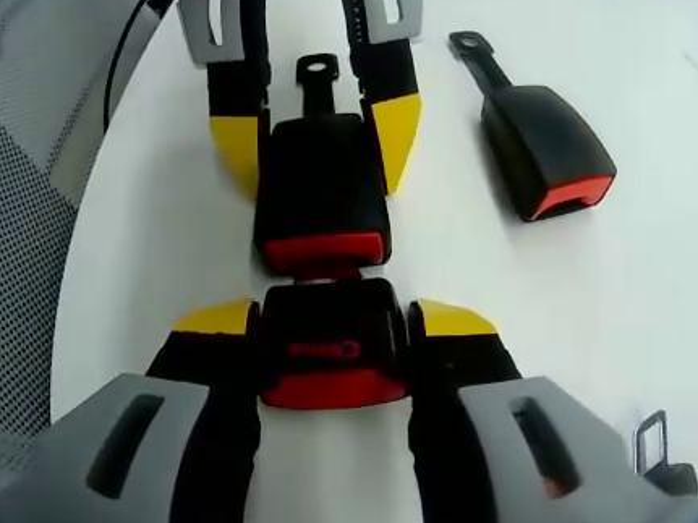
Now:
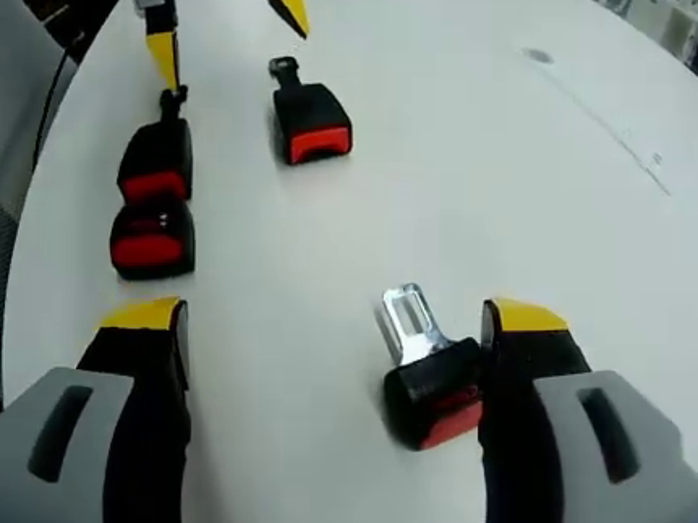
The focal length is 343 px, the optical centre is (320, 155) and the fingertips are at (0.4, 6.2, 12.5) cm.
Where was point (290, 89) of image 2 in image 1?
[502, 90]
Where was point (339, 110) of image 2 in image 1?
[602, 150]
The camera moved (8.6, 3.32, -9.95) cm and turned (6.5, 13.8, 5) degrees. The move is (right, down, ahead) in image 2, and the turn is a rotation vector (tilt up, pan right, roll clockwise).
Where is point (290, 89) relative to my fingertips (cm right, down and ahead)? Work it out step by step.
Match in image 1: (502, 90)
Lens distortion: too large to triangulate
Depth by eye ≈ 27.3 cm
Right of the camera = (x - centre x) × depth / focal length = (290 - 320) × 27.3 / 343 = -2.4 cm
Down from the camera = (y - centre y) × depth / focal length = (89 - 155) × 27.3 / 343 = -5.3 cm
Offset = (right, down, depth) - fingertips = (-2.4, -5.3, 27.3) - (0.4, 6.2, 12.5) = (-2.8, -11.5, 14.8) cm
If I closed now, would that point be between the fingertips? no
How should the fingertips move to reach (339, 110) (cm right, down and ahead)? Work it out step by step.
Match in image 1: (602, 150)
Lens distortion: too large to triangulate
Depth by eye ≈ 24.9 cm
Right of the camera = (x - centre x) × depth / focal length = (339 - 320) × 24.9 / 343 = 1.4 cm
Down from the camera = (y - centre y) × depth / focal length = (110 - 155) × 24.9 / 343 = -3.3 cm
Offset = (right, down, depth) - fingertips = (1.4, -3.3, 24.9) - (0.4, 6.2, 12.5) = (1.0, -9.5, 12.4) cm
If I closed now, would that point be between the fingertips? no
